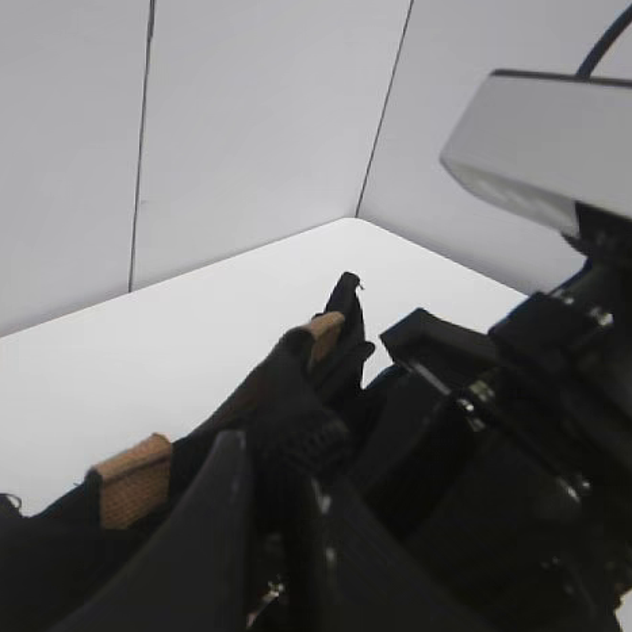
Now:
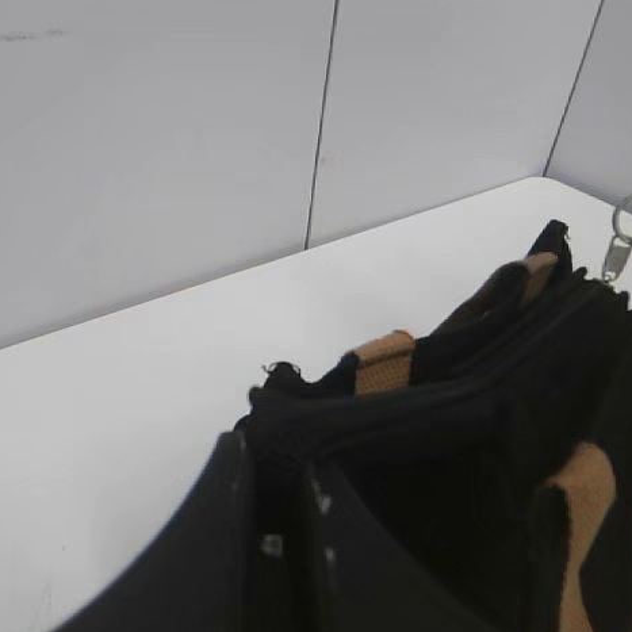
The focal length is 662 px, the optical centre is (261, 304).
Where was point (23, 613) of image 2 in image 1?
out of view
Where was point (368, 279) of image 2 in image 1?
[194, 320]
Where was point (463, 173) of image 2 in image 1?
[282, 215]
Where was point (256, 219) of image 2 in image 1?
[74, 263]
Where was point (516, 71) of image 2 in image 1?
[324, 120]
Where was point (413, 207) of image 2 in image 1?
[237, 247]
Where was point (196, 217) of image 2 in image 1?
[5, 261]
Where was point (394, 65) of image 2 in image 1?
[209, 110]
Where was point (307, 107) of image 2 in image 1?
[123, 148]
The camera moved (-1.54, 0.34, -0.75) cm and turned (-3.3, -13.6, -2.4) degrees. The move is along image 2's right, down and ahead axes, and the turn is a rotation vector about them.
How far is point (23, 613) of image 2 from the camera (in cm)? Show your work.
Match in image 1: out of view, so can't triangulate
Depth ≈ 34.7 cm
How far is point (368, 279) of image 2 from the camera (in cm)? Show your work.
Match in image 1: (194, 320)
Lens distortion: small
Corrected for the turn = (194, 320) rotated by (3.3, 13.6, 2.4) degrees = (352, 282)
Disparity in x = 352 − 368 = -16 px
Pixels from centre = 352 − 261 = 91 px
Depth = (focal length × move right − pixels from centre × move ahead) / disparity = (662 × (-1.54) − 91 × (-0.75)) / (-16) = (-1019.48 − (-68.25)) / (-16) = -951.23 / (-16) = 59.5 cm
